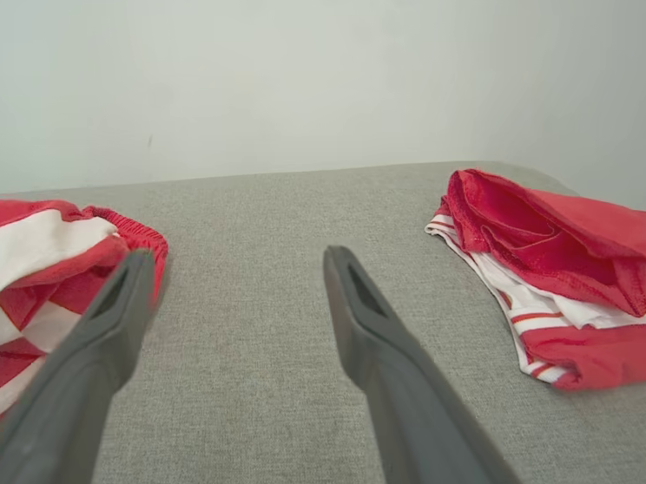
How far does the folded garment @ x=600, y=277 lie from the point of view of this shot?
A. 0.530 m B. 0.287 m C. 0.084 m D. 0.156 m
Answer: B. 0.287 m
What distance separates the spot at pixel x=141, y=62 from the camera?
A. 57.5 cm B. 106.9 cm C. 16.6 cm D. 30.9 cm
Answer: A. 57.5 cm
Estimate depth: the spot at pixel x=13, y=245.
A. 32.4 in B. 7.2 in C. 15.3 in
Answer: B. 7.2 in
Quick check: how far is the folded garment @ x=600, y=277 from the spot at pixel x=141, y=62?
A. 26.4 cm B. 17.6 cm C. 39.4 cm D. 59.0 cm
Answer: D. 59.0 cm
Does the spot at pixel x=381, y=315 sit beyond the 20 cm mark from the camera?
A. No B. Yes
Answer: A. No
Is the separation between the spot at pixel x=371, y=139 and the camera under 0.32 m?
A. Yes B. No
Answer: B. No
